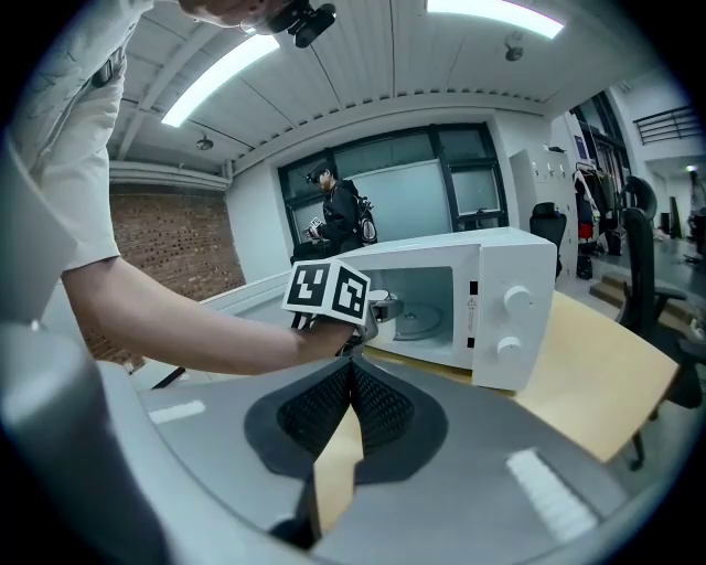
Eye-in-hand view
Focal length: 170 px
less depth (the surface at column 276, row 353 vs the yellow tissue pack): yellow tissue pack not found
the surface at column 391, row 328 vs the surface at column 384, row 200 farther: the surface at column 384, row 200
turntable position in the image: column 425, row 321
